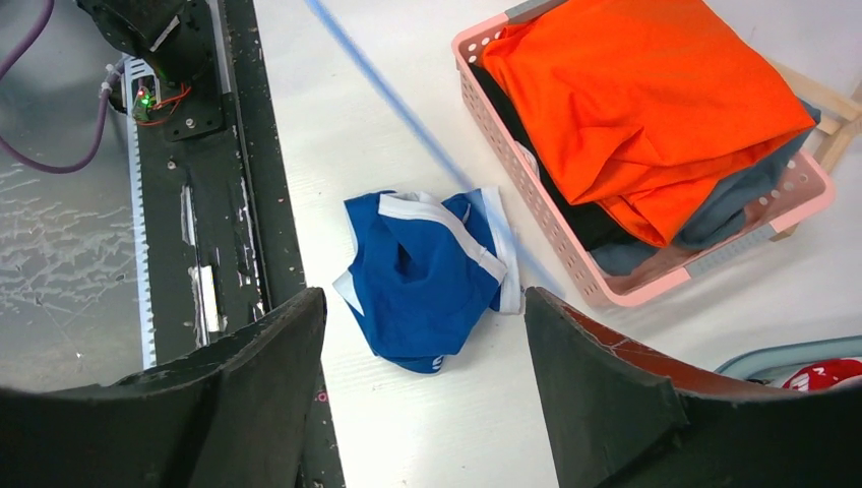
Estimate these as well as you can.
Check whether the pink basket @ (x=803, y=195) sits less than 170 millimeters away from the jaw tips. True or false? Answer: false
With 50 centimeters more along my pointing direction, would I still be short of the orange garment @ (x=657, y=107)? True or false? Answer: false
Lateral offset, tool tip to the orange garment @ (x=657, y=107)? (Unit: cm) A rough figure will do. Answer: The side-to-side move that centers the gripper on the orange garment @ (x=657, y=107) is 19 centimeters right.
